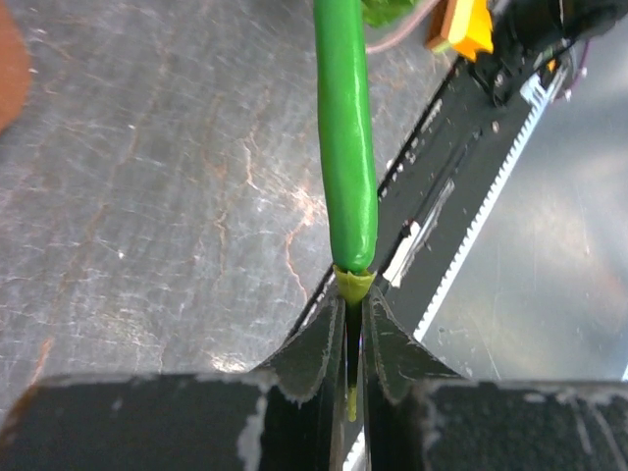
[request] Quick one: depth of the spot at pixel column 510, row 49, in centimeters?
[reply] roughly 47.9 cm
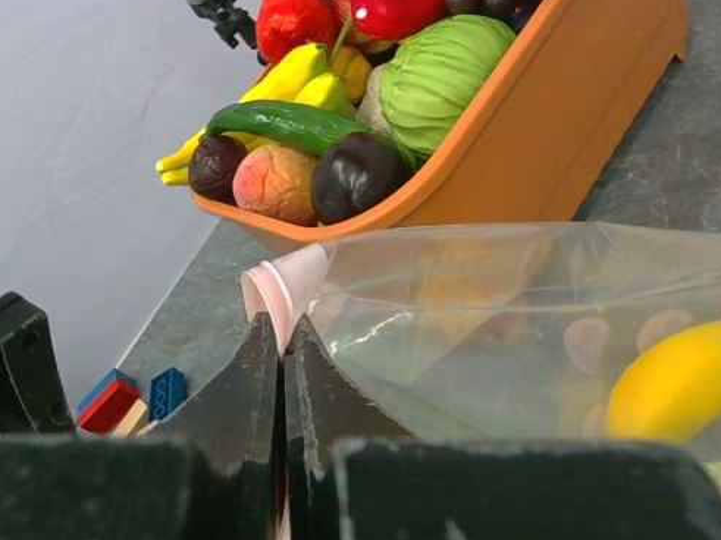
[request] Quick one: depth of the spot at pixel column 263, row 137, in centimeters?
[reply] roughly 44.1 cm
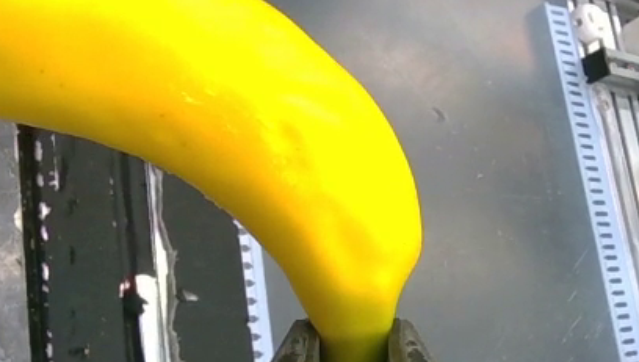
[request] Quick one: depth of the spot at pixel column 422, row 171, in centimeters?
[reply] roughly 51.7 cm
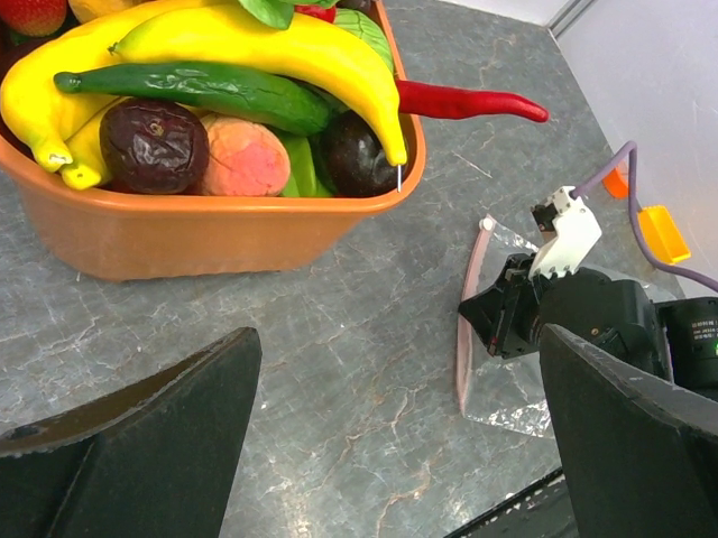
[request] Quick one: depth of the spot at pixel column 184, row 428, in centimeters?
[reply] roughly 10.0 cm
